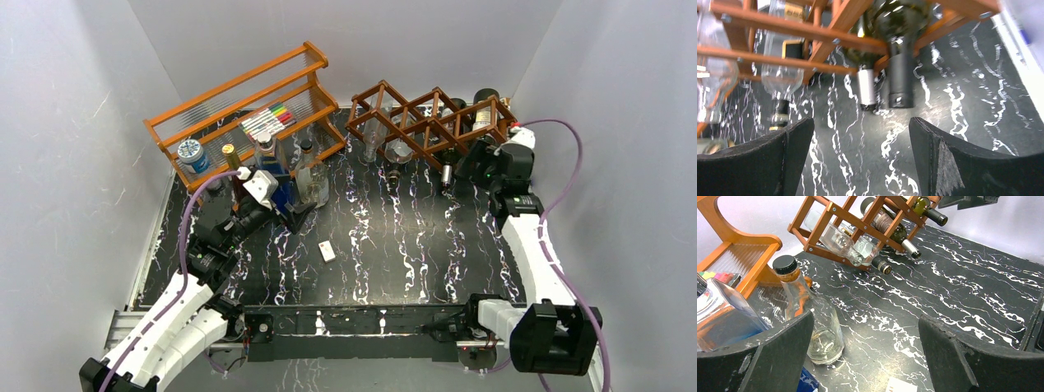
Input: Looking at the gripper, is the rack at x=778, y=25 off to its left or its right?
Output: Left.
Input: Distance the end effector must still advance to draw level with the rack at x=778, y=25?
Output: Around 3.5 inches.
